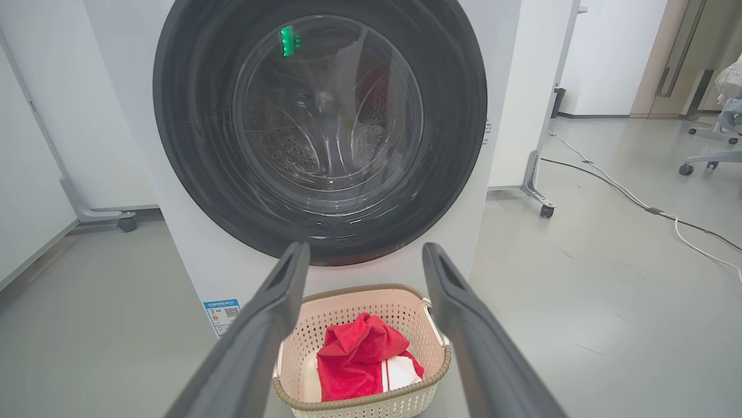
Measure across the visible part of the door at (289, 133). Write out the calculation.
Real size: about 43.8 cm
Edges: (159, 133), (483, 133)
Size in the image = 483 - 159 = 324 px
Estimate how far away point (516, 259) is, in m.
0.849
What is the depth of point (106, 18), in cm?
32.4
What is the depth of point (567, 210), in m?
1.124
